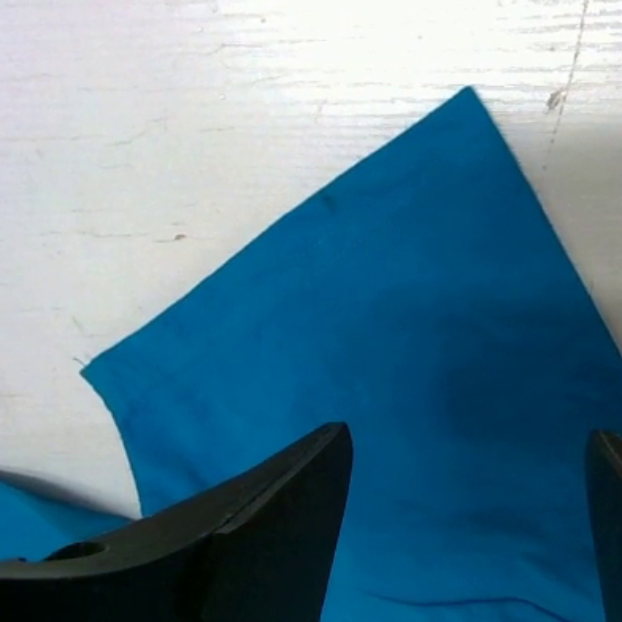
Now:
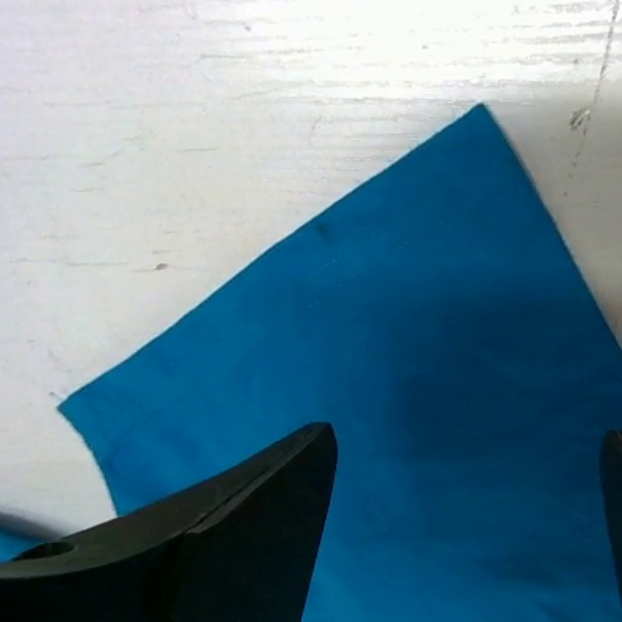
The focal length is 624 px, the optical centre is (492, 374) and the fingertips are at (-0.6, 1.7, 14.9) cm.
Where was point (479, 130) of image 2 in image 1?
[468, 110]
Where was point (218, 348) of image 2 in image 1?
[230, 313]
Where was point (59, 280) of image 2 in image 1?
[85, 250]
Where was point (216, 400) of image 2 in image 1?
[228, 363]
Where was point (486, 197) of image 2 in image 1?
[475, 171]
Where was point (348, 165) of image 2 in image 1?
[351, 143]
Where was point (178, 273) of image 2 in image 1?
[195, 243]
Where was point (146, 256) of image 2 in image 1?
[166, 227]
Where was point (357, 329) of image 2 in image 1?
[361, 296]
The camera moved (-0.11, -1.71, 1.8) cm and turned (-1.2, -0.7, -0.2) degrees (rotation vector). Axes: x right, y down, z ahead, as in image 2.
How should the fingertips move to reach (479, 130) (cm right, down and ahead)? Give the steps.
In image 1: (468, 110)
Lens distortion: small, but there's too little parallax to triangulate reliably
Depth ≈ 15.5 cm
Right of the camera = (x - centre x) × depth / focal length = (479 - 492) × 15.5 / 624 = -0.3 cm
Down from the camera = (y - centre y) × depth / focal length = (130 - 374) × 15.5 / 624 = -6.1 cm
From the fingertips = (right, down, depth) - fingertips = (-0.3, -6.1, 15.5) - (-0.6, 1.7, 14.9) = (0.3, -7.8, 0.6) cm
Is that point where the fingertips would close? no
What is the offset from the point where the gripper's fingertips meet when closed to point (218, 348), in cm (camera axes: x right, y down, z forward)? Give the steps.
In image 1: (230, 313)
Lens distortion: small
Without the rotation = (230, 313) rotated by (1.2, 0.7, 0.2) degrees = (239, 299)
Disparity in y = 299 - 348 = -49 px
Pixels from centre = 299 - 374 = -75 px
Depth = (focal length × move down - pixels from centre × move ahead) / disparity = (624 × (-1.71) - (-75) × 1.8) / (-49) = (-1067.04 - (-135)) / (-49) = -932.04 / (-49) = 19.0 cm
Right of the camera = (x - centre x) × depth / focal length = (218 - 492) × 19.0 / 624 = -8.3 cm
Down from the camera = (y - centre y) × depth / focal length = (348 - 374) × 19.0 / 624 = -0.8 cm
From the fingertips = (right, down, depth) - fingertips = (-8.3, -0.8, 19.0) - (-0.6, 1.7, 14.9) = (-7.7, -2.5, 4.1) cm
Is that point where the fingertips would close? no
